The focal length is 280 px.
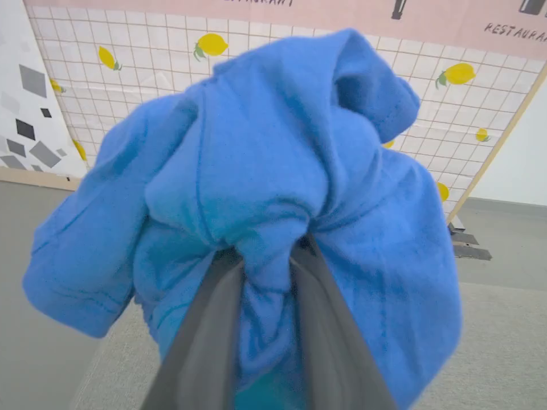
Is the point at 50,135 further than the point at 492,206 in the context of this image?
No

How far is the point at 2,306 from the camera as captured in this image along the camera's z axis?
2.327 ft

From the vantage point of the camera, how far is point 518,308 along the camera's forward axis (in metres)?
0.438

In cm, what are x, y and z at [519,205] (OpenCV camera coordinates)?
(97.4, 0.1, 114.1)

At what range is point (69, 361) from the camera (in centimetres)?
64.5

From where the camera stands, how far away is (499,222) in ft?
3.791

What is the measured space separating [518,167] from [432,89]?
23.95 inches

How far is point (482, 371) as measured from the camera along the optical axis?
356 mm

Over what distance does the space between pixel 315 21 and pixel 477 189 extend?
2.969 ft

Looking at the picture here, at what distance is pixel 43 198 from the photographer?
0.995 m

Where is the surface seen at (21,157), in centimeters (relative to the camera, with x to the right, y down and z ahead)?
(-90.1, -16.9, 92.5)

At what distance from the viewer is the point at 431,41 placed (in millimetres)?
628

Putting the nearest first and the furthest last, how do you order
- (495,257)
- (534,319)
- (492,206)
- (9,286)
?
(534,319), (9,286), (495,257), (492,206)

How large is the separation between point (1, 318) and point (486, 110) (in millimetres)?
1375

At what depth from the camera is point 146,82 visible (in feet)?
2.372

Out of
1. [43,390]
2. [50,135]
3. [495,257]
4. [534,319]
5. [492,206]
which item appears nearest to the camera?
[534,319]

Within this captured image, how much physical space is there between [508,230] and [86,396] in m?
1.394

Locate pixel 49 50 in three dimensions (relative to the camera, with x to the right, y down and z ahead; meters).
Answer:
(-0.590, -0.407, 0.674)

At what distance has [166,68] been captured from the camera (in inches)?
27.37

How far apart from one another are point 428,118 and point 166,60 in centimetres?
68.9

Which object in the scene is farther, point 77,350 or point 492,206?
point 492,206

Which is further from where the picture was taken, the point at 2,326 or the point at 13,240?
the point at 13,240

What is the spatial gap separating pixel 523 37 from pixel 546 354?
0.640m
